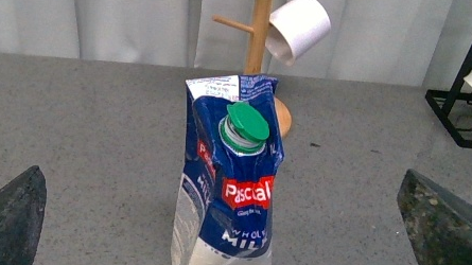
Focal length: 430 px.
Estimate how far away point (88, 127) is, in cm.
57.4
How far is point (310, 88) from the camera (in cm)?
69.3
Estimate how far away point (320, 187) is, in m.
0.505
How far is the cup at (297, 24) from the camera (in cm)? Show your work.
Physical span: about 8.7 cm
Opposite edges: (268, 50), (320, 5)
Span in pixels = sqrt((320 - 268)^2 + (50 - 5)^2) = 69 px
Distance from the camera = focal length * physical span / span in pixels = 430 * 8.7 / 69 = 54.2 cm
